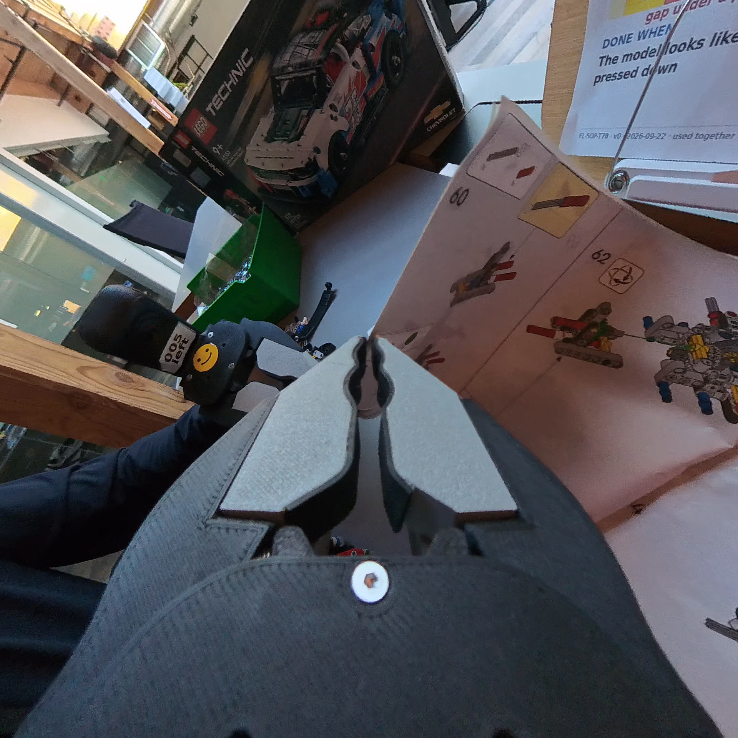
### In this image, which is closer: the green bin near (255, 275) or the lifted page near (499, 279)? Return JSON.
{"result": "lifted page"}

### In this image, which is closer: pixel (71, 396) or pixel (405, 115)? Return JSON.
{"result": "pixel (405, 115)"}

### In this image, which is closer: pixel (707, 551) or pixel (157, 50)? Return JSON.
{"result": "pixel (707, 551)"}

